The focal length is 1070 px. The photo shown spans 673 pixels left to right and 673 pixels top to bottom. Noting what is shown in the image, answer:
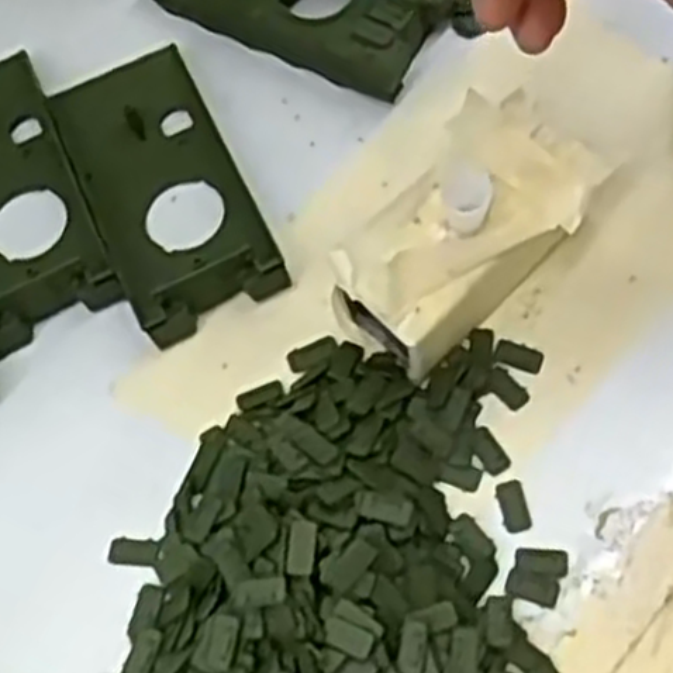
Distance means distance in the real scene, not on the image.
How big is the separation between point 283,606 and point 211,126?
162 millimetres

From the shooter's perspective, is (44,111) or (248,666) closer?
(248,666)

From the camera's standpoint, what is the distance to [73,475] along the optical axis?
0.32 meters

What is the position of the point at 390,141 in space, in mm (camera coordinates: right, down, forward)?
(18, -64, 348)

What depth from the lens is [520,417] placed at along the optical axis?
310 millimetres

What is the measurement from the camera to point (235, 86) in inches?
14.41

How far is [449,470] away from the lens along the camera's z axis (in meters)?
0.30

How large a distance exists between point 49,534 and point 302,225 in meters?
0.12

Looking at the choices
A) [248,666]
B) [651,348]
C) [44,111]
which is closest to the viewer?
[248,666]

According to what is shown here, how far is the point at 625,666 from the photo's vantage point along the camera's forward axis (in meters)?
0.28

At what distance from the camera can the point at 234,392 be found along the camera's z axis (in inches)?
12.72

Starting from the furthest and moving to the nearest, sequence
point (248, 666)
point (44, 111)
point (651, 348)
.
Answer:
1. point (44, 111)
2. point (651, 348)
3. point (248, 666)

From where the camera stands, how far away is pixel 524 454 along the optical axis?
305 millimetres

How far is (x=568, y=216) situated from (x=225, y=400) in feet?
0.38

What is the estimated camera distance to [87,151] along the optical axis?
358mm

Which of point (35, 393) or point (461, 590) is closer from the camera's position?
point (461, 590)

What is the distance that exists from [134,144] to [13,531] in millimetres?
130

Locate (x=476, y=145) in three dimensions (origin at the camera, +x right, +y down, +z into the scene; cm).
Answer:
(4.1, -5.5, 30.5)

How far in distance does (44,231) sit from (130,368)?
0.06 meters

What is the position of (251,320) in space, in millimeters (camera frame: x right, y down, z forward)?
(-26, -5, 332)

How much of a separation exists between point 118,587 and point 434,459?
0.09 m

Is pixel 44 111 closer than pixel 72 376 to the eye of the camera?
No

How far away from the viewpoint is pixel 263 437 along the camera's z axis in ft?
1.01
